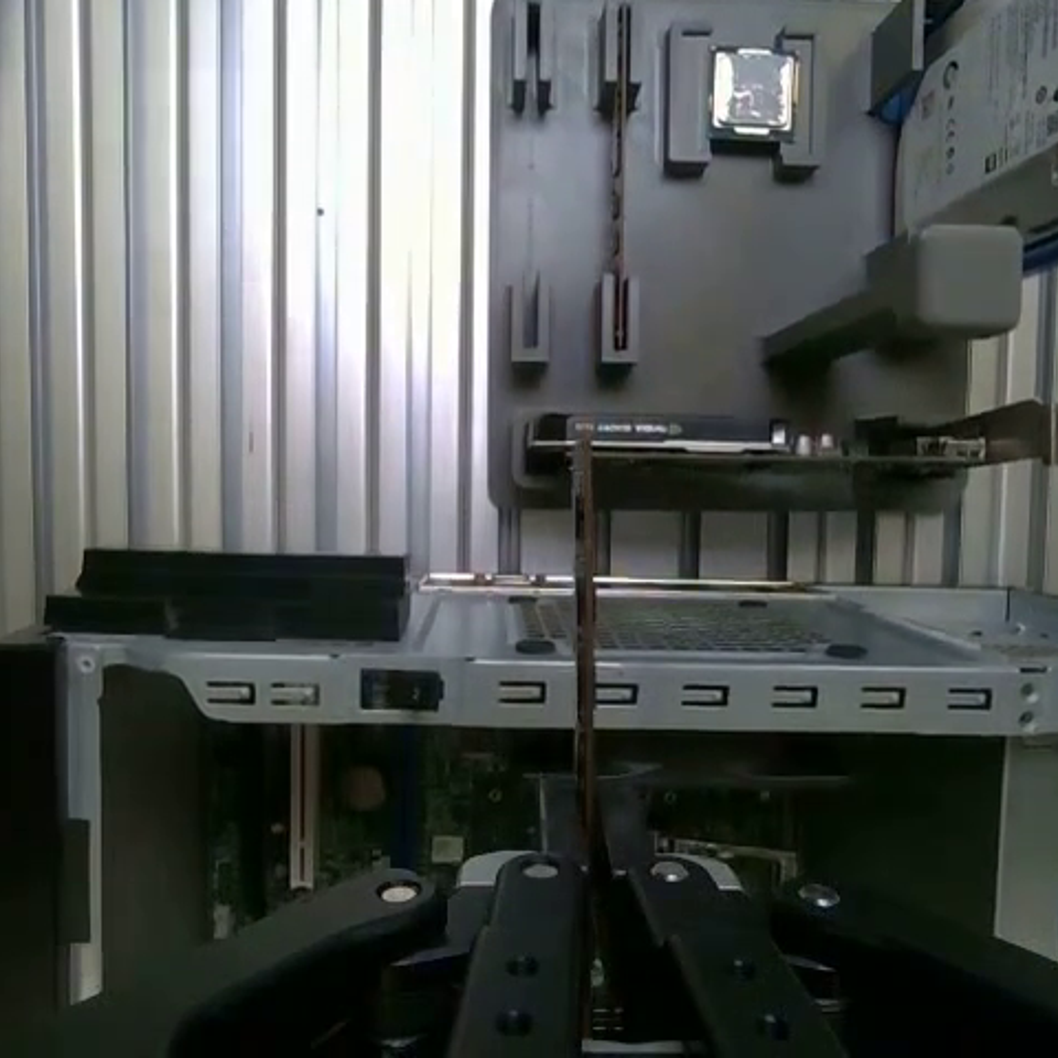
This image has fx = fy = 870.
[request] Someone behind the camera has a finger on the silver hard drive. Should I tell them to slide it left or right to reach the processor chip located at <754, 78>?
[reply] Left.
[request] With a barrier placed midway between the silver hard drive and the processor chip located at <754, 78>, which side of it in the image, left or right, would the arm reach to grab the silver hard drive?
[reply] Right.
